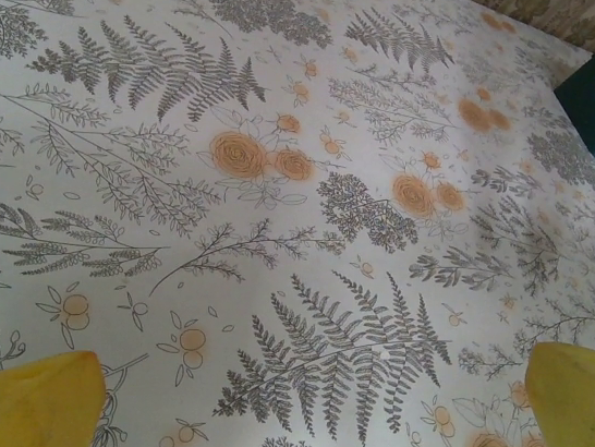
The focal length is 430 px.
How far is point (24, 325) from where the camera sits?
19.2cm

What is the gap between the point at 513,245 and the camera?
0.368 meters

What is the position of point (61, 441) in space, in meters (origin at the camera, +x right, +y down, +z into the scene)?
(-0.045, 0.042, 0.083)

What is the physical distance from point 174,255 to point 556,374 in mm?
196

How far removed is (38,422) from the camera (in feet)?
0.250

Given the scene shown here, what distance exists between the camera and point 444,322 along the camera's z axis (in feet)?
0.960

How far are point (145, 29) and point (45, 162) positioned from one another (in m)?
0.142

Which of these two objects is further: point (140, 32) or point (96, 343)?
point (140, 32)

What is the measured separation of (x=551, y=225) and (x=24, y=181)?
436mm

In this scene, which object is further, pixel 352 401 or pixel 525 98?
pixel 525 98

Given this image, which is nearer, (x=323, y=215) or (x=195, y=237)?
(x=195, y=237)

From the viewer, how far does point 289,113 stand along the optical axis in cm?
33.4

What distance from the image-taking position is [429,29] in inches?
20.43

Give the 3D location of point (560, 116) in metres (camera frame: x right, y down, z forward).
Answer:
(0.352, -0.143, 0.552)

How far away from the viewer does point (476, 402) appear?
0.886 ft

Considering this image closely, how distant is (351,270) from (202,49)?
207 millimetres

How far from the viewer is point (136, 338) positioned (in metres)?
0.209

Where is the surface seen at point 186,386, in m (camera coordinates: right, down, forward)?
(-0.053, 0.079, 0.207)

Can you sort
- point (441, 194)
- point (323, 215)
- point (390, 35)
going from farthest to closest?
point (390, 35) > point (441, 194) > point (323, 215)

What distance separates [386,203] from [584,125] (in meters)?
0.390

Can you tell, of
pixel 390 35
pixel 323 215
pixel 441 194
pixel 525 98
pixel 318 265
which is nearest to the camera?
pixel 318 265

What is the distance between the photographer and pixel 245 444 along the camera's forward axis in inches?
8.07

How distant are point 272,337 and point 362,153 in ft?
0.578
